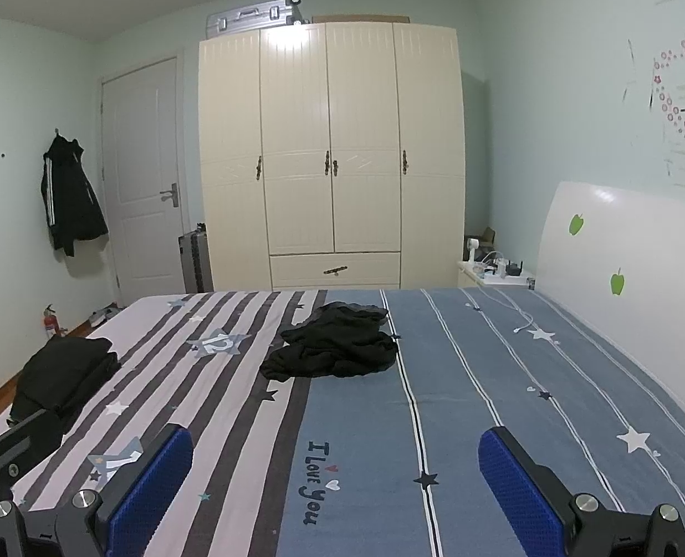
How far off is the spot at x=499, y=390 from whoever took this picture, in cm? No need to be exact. 73 centimetres
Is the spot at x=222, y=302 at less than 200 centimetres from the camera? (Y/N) Y
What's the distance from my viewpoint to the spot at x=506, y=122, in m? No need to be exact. 1.92 metres
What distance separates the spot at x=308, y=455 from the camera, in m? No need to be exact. 0.56 metres
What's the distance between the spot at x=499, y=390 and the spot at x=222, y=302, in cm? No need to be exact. 109 centimetres
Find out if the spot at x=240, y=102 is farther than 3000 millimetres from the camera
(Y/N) N
